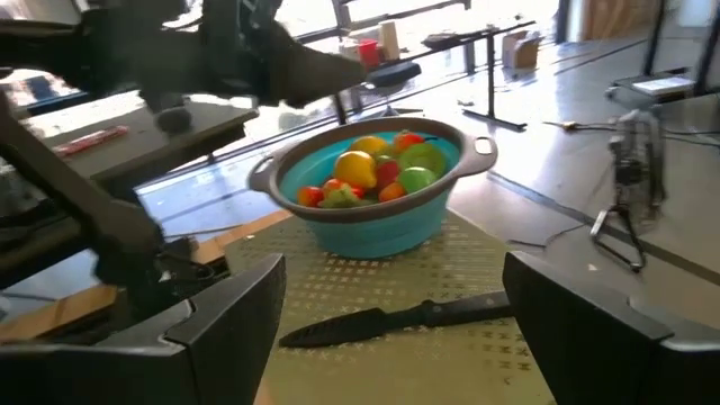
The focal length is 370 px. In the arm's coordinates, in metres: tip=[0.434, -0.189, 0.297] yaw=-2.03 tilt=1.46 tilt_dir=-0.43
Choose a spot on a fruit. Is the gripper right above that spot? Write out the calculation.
Fruit: at (353, 172)
Where the gripper would land: below the image
Gap right in the image ≈ -0.038 m
Gap up in the image ≈ 0.231 m
Image right, in the arm's axes = (cos(yaw), sin(yaw)) = (cos(-2.03), sin(-2.03)) = (-0.443, -0.896)
Image up, in the arm's axes = (-sin(yaw), cos(yaw)) = (0.896, -0.443)
Move = gap right × image right + gap up × image up = -0.038 × (-0.443, -0.896) + 0.231 × (0.896, -0.443) = (0.224, -0.068) m
Target = tip + move = (0.434, -0.189) + (0.224, -0.068) = (0.658, -0.257) m
Distance to move = √(0.224² + (-0.068)²) = 0.234 m
Lined up (within 0.02 m)? 0.234 ≥ 0.02, so no
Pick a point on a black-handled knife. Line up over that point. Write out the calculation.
Black-handled knife: at (363, 325)
Where the gripper would land: below the image
Gap right in the image ≈ -0.043 m
Gap up in the image ≈ 0.115 m
Image right, in the arm's axes = (cos(yaw), sin(yaw)) = (cos(-2.03), sin(-2.03)) = (-0.443, -0.896)
Image up, in the arm's axes = (-sin(yaw), cos(yaw)) = (0.896, -0.443)
Move = gap right × image right + gap up × image up = -0.043 × (-0.443, -0.896) + 0.115 × (0.896, -0.443) = (0.122, -0.012) m
Target = tip + move = (0.434, -0.189) + (0.122, -0.012) = (0.556, -0.201) m
Distance to move = √(0.122² + (-0.012)²) = 0.123 m
Lined up to begin with (within 0.02 m)? 0.123 ≥ 0.02, so no
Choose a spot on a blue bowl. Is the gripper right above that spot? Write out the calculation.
Blue bowl: at (374, 231)
Where the gripper would land: below the image
Gap right in the image ≈ -0.025 m
Gap up in the image ≈ 0.168 m
Image right, in the arm's axes = (cos(yaw), sin(yaw)) = (cos(-2.03), sin(-2.03)) = (-0.443, -0.896)
Image up, in the arm's axes = (-sin(yaw), cos(yaw)) = (0.896, -0.443)
Move = gap right × image right + gap up × image up = -0.025 × (-0.443, -0.896) + 0.168 × (0.896, -0.443) = (0.162, -0.052) m
Target = tip + move = (0.434, -0.189) + (0.162, -0.052) = (0.596, -0.241) m
Distance to move = √(0.162² + (-0.052)²) = 0.170 m
Lined up (within 0.02 m)? 0.170 ≥ 0.02, so no
